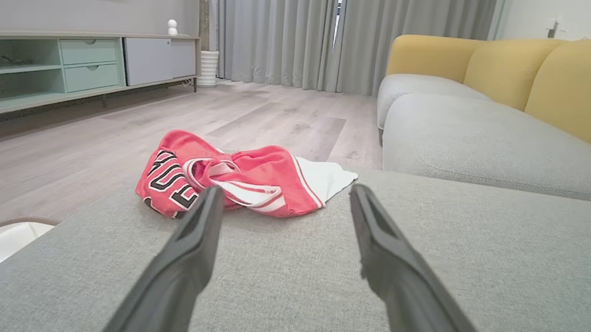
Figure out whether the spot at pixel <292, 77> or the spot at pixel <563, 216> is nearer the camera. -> The spot at pixel <563, 216>.
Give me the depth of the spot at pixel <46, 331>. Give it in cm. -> 21.8 cm.
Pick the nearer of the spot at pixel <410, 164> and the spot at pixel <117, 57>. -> The spot at pixel <410, 164>.
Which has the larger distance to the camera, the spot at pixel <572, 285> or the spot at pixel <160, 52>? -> The spot at pixel <160, 52>.
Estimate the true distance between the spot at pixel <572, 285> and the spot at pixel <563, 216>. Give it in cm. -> 15.8 cm.
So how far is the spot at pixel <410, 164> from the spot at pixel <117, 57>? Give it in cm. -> 204.1 cm.
